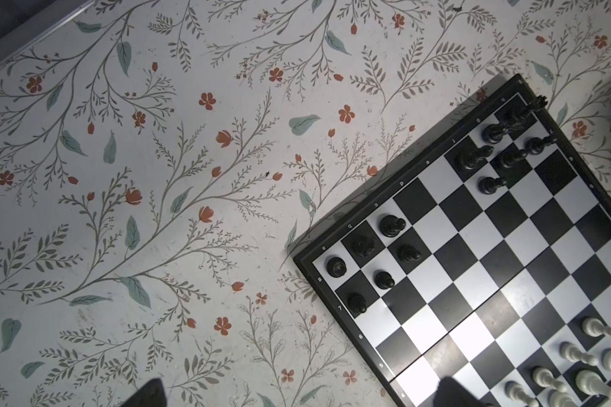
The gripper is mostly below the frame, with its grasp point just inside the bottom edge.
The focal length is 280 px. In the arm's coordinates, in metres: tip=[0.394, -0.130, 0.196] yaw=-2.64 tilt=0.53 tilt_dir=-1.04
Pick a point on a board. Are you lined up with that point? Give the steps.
Board: pixel (459, 253)
Going straight down, the gripper lands at: (300, 303)
Offset right in the picture: about 0.153 m
Offset up in the picture: about 0.046 m
Picture right, in the arm's axes = (cos(yaw), sin(yaw)) = (cos(-2.64), sin(-2.64)) = (-0.877, -0.481)
Picture up, in the arm's axes = (-sin(yaw), cos(yaw)) = (0.481, -0.877)
Move = offset right * picture right + offset up * picture up = 0.153 * (-0.877, -0.481) + 0.046 * (0.481, -0.877) = (-0.112, -0.114) m
New position = tip + move = (0.394, -0.130) + (-0.112, -0.114) = (0.282, -0.244) m
Length of the move = sqrt((-0.112)^2 + (-0.114)^2) = 0.160 m
Lined up (within 0.02 m)? 0.160 >= 0.02, so no
